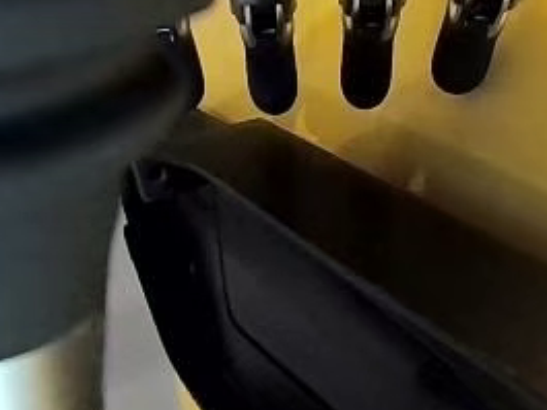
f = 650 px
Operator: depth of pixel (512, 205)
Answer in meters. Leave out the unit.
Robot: 0.172
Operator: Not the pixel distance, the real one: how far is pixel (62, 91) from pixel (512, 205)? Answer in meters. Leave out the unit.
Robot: 0.143
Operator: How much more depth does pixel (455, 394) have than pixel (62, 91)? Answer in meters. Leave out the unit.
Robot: 0.145
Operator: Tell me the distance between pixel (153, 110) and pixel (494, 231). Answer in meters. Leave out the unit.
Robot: 0.139
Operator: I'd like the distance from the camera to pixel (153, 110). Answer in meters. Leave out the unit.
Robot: 0.061
